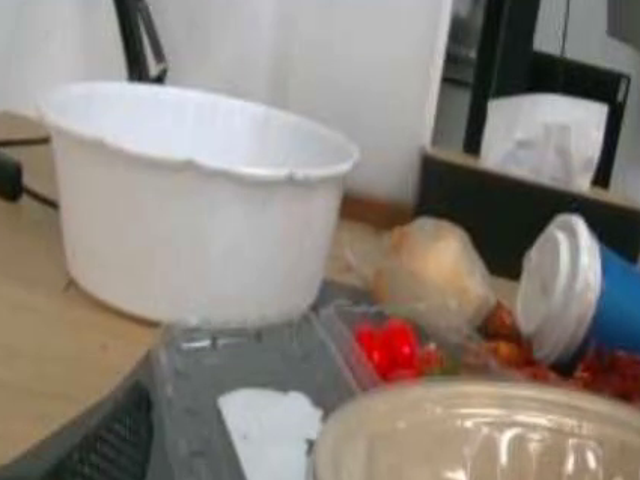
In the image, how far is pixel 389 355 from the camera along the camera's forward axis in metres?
0.447

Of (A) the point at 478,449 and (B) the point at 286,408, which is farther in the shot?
(B) the point at 286,408

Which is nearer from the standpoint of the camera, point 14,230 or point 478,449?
point 478,449

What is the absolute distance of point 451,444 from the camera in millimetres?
293

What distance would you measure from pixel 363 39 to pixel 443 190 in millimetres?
149

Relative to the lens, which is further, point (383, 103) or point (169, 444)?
point (383, 103)

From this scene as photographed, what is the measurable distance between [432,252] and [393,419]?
25.2 cm

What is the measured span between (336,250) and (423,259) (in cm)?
16.6

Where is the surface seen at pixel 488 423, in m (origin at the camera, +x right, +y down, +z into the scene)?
(0.072, 0.058, 0.300)

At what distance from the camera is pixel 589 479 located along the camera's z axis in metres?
0.296

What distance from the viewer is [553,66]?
8.443ft

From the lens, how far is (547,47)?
2.615 metres

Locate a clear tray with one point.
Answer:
(246, 452)

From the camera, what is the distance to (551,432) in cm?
30.2

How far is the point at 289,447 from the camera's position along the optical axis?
37.5 centimetres

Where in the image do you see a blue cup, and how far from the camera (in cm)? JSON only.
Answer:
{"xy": [607, 303], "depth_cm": 49.9}

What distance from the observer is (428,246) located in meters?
0.529

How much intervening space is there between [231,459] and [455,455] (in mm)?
120

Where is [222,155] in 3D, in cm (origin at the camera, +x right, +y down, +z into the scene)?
(-8.0, -5.2, 63.9)
